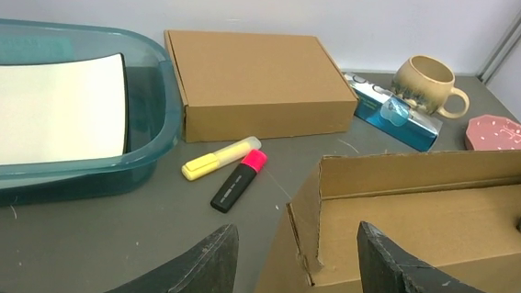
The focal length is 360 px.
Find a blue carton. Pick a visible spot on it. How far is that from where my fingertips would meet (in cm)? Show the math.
Where the fingertips would meet: pixel (296, 232), depth ≈ 14.9 cm
Blue carton: pixel (379, 107), depth ≈ 60.3 cm
Forward = object depth - fingertip depth = 60.3 - 14.9 = 45.4 cm
Right of the fingertips ≈ 14.4 cm
Down from the fingertips ≈ -15.1 cm
Straight-line distance = √(forward² + right² + down²) = √(45.4² + 14.4² + (-15.1)²) = 50.0 cm
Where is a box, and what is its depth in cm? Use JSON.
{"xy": [259, 84], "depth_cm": 51.1}
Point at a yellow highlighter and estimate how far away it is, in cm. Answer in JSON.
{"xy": [209, 163], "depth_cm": 45.7}
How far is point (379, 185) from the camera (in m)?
0.24
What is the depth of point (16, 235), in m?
0.36
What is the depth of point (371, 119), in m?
0.62
